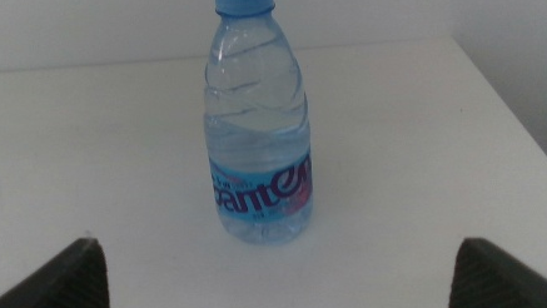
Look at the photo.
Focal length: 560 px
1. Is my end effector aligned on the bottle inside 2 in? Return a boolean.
true
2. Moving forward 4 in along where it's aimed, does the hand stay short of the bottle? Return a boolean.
true
